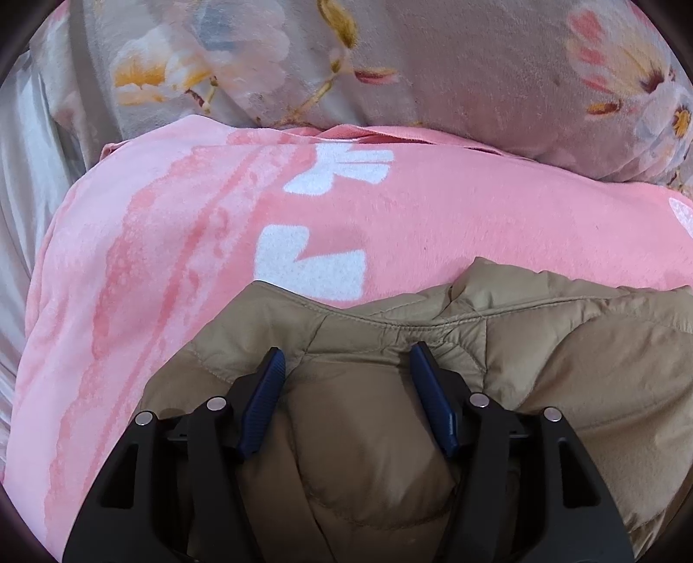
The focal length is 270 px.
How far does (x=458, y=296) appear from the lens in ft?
0.409

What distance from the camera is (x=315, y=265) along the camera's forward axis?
176 mm

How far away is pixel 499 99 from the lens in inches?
7.71

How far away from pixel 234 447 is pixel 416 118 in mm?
332

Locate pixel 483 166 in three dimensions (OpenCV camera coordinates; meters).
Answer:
(0.137, -0.114, 0.223)

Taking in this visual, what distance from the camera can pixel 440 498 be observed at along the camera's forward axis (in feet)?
0.204

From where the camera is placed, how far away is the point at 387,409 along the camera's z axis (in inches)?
3.62

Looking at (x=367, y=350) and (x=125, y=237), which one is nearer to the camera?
(x=367, y=350)

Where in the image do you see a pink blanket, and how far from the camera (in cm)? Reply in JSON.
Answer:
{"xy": [173, 260], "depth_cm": 17.8}

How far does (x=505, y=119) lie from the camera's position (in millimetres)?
215

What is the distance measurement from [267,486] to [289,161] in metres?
0.266

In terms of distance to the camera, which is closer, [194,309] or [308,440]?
[308,440]

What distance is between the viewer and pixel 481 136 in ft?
0.832

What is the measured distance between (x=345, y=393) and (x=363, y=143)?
0.275m

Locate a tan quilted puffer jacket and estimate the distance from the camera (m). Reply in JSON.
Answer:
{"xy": [390, 390], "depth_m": 0.100}

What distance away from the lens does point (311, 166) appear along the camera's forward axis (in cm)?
24.4

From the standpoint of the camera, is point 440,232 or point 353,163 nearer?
point 440,232

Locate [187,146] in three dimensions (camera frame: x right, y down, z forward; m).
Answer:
(-0.185, -0.157, 0.240)

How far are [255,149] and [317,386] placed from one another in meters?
0.259
